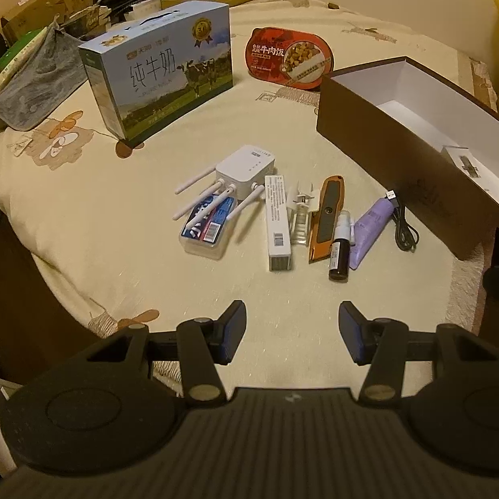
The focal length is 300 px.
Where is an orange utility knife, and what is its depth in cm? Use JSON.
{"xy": [326, 216], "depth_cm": 40.4}
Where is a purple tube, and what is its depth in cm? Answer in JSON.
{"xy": [372, 226], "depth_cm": 39.6}
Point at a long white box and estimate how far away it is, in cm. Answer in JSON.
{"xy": [277, 220], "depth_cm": 36.9}
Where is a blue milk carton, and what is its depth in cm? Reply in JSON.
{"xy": [162, 72], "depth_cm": 44.3}
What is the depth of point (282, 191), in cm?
39.6
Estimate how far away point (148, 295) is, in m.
0.34
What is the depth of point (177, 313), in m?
0.34
